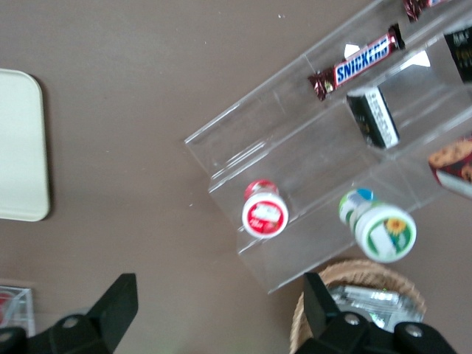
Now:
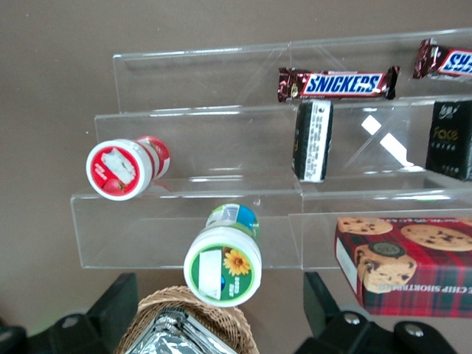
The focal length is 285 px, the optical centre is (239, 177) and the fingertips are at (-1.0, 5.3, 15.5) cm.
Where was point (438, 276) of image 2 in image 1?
out of view
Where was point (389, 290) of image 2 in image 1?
out of view
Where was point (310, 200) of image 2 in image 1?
[400, 158]
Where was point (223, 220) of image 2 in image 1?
[360, 205]
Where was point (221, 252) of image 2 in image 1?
[383, 225]
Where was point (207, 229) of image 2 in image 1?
[361, 217]
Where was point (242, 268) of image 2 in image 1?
[400, 227]
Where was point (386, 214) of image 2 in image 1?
[460, 135]
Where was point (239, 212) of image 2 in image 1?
[361, 195]
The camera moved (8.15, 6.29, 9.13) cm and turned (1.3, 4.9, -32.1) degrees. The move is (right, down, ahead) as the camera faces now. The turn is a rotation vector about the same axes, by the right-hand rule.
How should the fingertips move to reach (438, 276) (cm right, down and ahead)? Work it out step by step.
Same point in image 1: out of view, so can't triangulate
Depth ≈ 18.5 cm
Right of the camera ≈ 13.1 cm
Down from the camera ≈ 6.6 cm
Offset = (right, down, depth) - fingertips = (13.1, 6.6, 18.5) - (-1.0, 5.3, 15.5) = (14.1, 1.3, 3.0) cm
Between the fingers? no
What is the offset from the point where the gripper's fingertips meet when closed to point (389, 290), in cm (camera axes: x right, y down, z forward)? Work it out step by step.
Same point in image 1: out of view, so can't triangulate
Depth ≈ 19.1 cm
Right of the camera = (x - centre x) × depth / focal length = (389 - 239) × 19.1 / 285 = 10.1 cm
Down from the camera = (y - centre y) × depth / focal length = (290 - 177) × 19.1 / 285 = 7.6 cm
Offset = (right, down, depth) - fingertips = (10.1, 7.6, 19.1) - (-1.0, 5.3, 15.5) = (11.1, 2.3, 3.6) cm
Between the fingers? no
